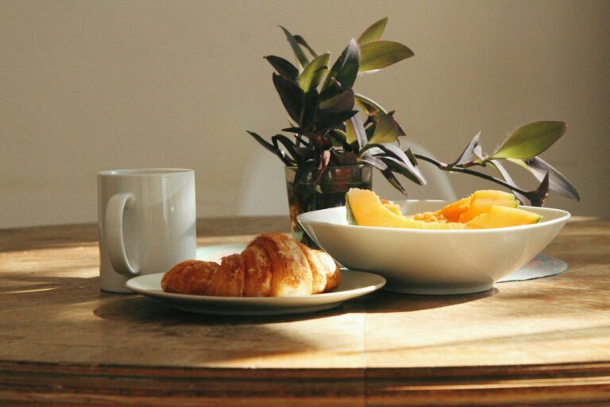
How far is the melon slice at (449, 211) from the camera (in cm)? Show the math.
Edges: (429, 220), (470, 200)
Actual size ≈ 4.0 cm
Apparent size = sqrt((470 - 429)^2 + (220 - 200)^2) = 46 px
Focal length ≈ 1140 px
Depth = focal length * actual size / apparent size = 1140 * 4.0 / 46 = 99.1 cm
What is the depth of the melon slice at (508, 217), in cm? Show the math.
Edges: (464, 223), (540, 220)
Actual size ≈ 6.3 cm
Apparent size = sqrt((540 - 464)^2 + (223 - 220)^2) = 76 px
Depth = focal length * actual size / apparent size = 1140 * 6.3 / 76 = 94.5 cm
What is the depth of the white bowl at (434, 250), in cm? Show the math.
Edges: (296, 217), (571, 216)
Actual size ≈ 22.2 cm
Apparent size = sqrt((571 - 296)^2 + (217 - 216)^2) = 275 px
Depth = focal length * actual size / apparent size = 1140 * 22.2 / 275 = 92.0 cm
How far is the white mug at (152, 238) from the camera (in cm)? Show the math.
Edges: (128, 169), (128, 293)
Actual size ≈ 10.4 cm
Apparent size = 293 - 169 = 124 px
Depth = focal length * actual size / apparent size = 1140 * 10.4 / 124 = 95.6 cm
